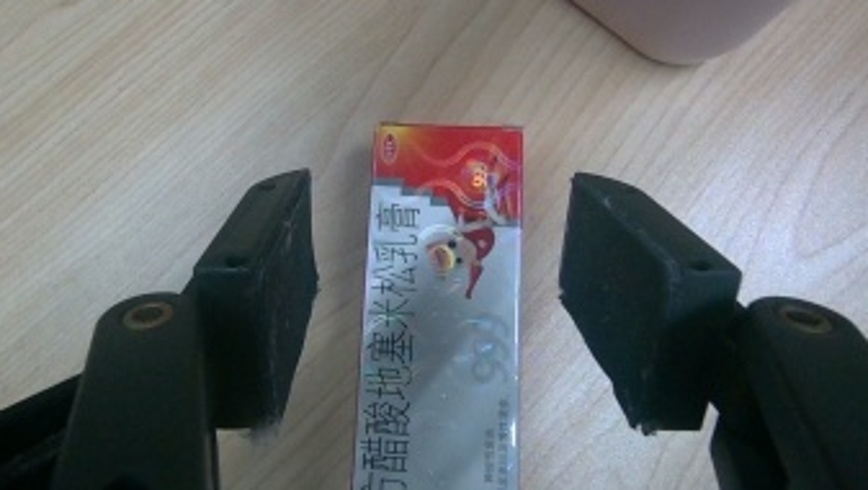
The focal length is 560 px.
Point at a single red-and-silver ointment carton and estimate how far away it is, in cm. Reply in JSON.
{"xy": [444, 326], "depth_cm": 13.6}
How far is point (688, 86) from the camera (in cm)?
16.9
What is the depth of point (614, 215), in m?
0.087
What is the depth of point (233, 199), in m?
0.171
